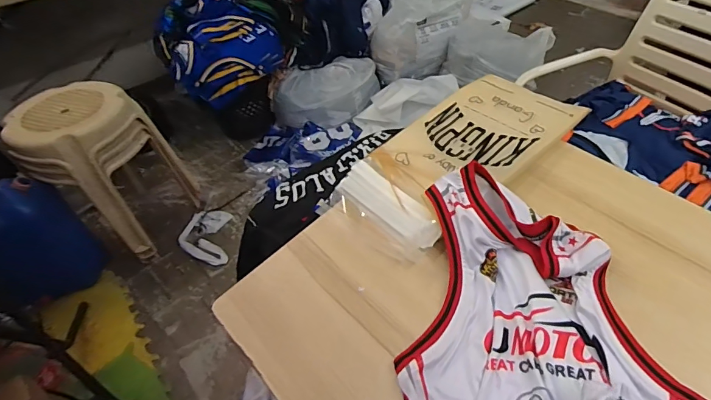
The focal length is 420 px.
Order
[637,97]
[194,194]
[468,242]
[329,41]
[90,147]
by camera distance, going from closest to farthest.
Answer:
[468,242], [637,97], [90,147], [194,194], [329,41]

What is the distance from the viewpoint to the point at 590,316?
0.49 meters

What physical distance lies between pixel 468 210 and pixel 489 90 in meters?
0.32

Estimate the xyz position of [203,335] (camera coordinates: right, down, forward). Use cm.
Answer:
(-45.0, 40.6, 132.9)

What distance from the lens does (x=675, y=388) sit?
432 millimetres

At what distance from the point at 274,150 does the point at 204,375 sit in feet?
3.04

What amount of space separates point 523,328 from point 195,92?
4.898 ft

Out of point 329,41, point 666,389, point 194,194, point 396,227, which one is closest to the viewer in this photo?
point 666,389

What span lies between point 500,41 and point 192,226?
148.6 centimetres

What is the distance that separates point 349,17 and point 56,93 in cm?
113.0

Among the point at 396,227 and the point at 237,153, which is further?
the point at 237,153

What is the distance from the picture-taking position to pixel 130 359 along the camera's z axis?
4.287ft

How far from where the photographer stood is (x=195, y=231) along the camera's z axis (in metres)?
1.59

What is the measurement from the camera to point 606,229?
1.863ft

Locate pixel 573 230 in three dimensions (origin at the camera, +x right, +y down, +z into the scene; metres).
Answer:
(0.310, 0.043, 0.562)

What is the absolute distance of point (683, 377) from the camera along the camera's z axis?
0.44 meters

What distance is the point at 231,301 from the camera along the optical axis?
2.042 ft

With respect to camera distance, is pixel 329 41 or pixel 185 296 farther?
pixel 329 41

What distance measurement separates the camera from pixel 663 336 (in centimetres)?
47.1

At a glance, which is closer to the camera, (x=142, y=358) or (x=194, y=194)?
(x=142, y=358)

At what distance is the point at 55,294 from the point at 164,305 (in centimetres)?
38.7

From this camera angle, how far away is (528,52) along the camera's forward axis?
1.72 meters

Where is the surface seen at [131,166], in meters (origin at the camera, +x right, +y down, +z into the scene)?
(-0.884, -0.138, 1.778)
